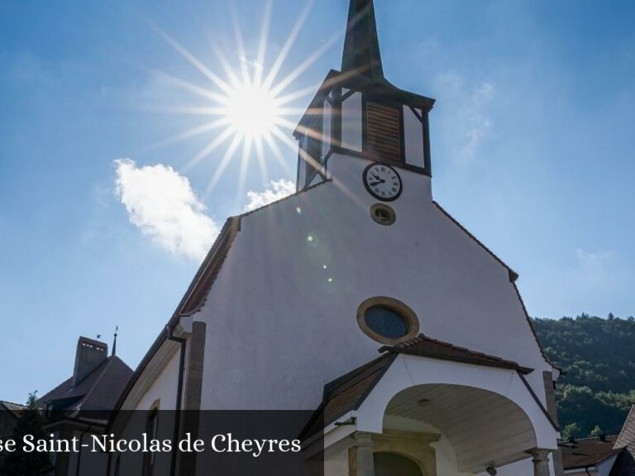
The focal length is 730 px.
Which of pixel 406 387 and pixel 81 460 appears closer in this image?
pixel 406 387

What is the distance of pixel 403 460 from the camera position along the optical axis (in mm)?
15737

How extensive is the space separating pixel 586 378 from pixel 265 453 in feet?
209

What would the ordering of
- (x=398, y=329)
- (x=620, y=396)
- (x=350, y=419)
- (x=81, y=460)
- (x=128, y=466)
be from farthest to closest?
(x=620, y=396)
(x=81, y=460)
(x=128, y=466)
(x=398, y=329)
(x=350, y=419)

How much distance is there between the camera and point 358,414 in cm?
1215

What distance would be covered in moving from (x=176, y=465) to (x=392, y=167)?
31.3 ft

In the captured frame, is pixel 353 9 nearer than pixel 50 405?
Yes

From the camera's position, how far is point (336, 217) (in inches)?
704

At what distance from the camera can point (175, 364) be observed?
52.1ft

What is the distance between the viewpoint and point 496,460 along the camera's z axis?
14.8m

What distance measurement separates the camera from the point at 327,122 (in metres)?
20.2

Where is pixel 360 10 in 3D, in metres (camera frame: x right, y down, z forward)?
(1.44, -7.51, 24.12)

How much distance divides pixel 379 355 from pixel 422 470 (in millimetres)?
2613

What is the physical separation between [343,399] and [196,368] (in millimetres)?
2983

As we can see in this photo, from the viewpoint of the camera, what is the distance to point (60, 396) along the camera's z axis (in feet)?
106

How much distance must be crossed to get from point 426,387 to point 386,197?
628 centimetres

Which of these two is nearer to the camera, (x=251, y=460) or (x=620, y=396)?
(x=251, y=460)

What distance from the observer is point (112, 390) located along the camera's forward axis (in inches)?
1205

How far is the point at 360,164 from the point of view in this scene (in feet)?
62.5

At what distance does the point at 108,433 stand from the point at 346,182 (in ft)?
44.2

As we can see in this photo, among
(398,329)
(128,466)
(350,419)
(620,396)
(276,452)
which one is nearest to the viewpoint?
(350,419)

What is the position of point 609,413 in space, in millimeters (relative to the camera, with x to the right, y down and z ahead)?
(25066, 15070, 61804)

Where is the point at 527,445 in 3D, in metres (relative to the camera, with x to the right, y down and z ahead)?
(3.97, 3.91, 13.65)
